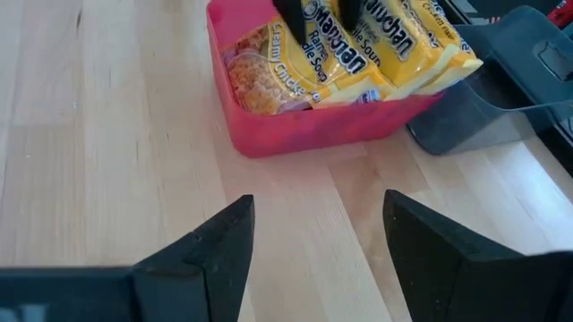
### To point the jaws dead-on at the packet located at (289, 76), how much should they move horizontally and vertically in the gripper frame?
0.007 m left; 0.038 m up

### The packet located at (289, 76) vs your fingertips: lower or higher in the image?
higher

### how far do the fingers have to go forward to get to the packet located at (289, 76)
0.138 m

